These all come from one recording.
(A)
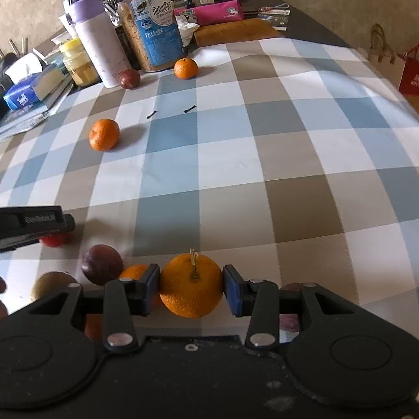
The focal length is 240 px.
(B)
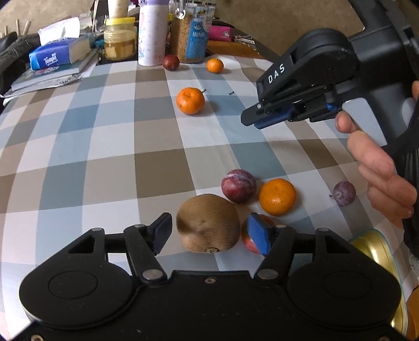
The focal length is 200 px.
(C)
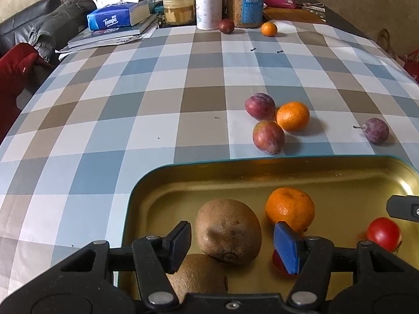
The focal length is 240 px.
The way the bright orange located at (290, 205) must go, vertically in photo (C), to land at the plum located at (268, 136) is up.
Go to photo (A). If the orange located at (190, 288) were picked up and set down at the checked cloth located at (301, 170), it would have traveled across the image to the right.
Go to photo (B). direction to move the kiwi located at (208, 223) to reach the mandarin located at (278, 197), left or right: right
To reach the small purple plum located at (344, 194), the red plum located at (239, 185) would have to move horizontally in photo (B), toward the right.
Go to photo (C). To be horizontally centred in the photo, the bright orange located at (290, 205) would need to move left.
